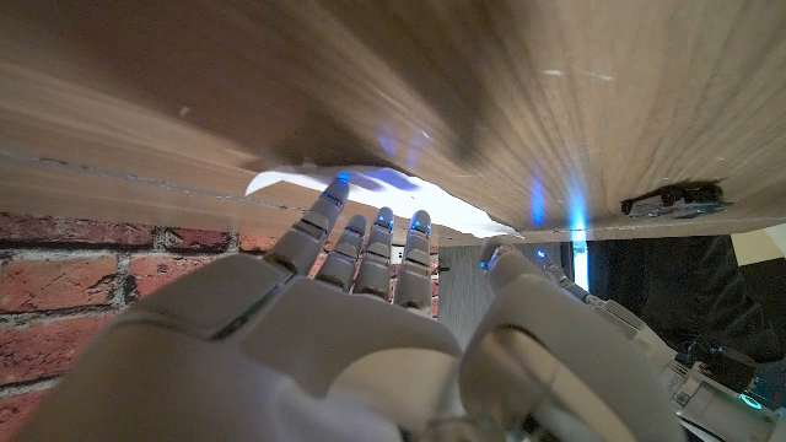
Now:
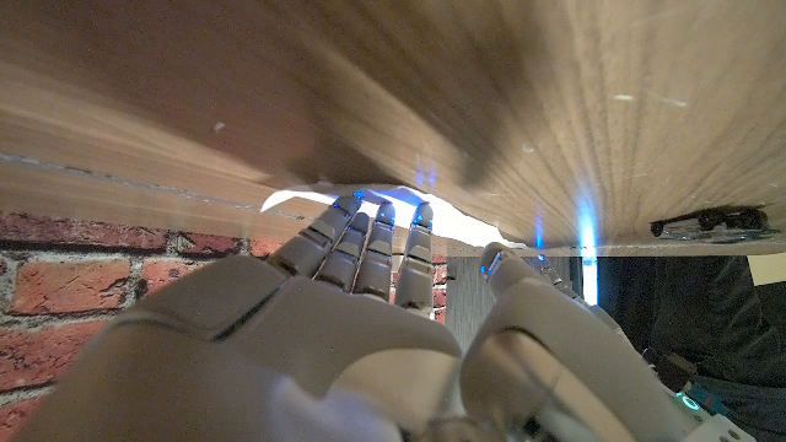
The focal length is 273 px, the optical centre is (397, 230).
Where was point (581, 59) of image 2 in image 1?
out of view
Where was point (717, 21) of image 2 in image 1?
out of view
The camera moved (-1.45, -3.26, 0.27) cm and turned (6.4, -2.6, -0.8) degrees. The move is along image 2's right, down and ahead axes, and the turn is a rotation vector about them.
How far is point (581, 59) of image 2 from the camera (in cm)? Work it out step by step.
Same point in image 1: out of view, so can't triangulate
Depth by eye ≈ 7.7 cm
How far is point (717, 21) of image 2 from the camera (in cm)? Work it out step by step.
Same point in image 1: out of view, so can't triangulate
Depth by eye ≈ 6.5 cm
